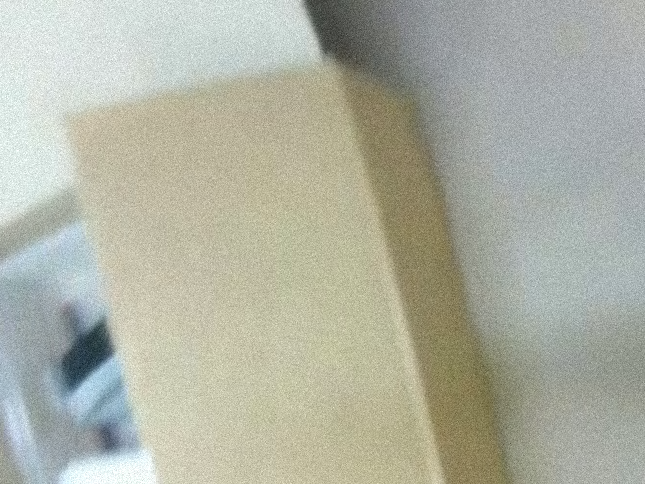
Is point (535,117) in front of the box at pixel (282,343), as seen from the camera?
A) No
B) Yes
A)
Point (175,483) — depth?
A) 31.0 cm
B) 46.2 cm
A)
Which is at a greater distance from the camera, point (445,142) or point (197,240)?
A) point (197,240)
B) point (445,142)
B)
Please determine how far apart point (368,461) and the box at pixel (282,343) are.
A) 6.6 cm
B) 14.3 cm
A)
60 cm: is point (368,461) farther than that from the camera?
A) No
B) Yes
A)
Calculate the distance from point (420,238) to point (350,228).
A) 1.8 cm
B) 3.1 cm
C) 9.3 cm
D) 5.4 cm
D)
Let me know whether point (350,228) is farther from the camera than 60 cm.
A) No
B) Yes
A)
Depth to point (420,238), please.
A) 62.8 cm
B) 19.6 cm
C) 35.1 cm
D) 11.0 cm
C)
